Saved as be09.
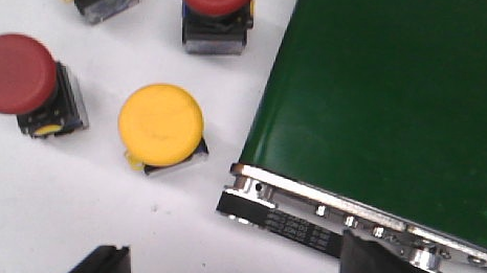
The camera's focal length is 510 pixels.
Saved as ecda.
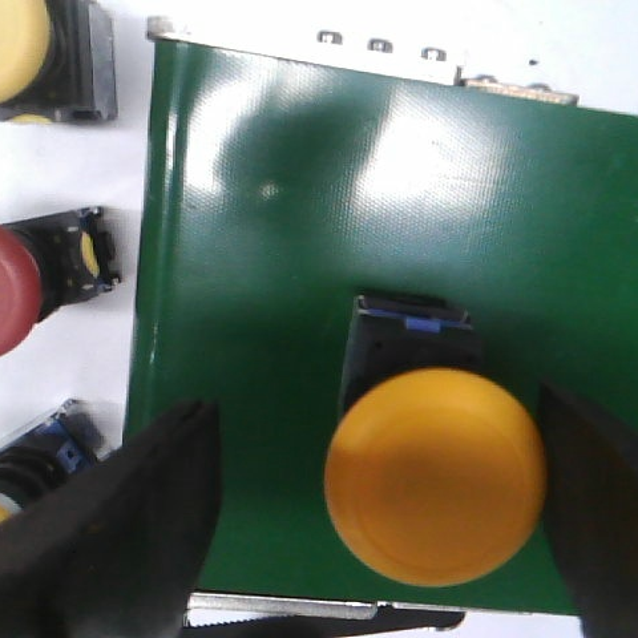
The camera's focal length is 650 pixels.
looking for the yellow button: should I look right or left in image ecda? Right.
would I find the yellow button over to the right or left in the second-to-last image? Left.
